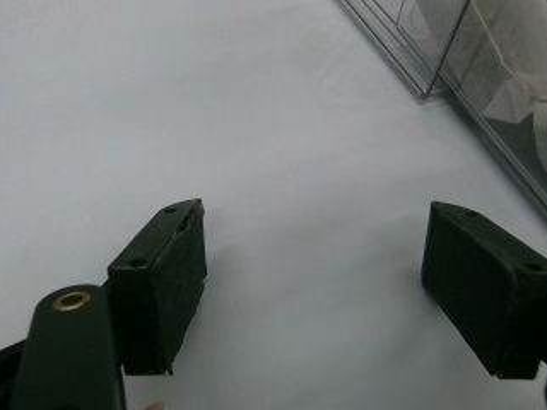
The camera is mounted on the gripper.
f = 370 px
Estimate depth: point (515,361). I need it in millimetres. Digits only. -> 66
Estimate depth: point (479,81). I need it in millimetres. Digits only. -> 121
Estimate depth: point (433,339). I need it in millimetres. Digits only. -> 98
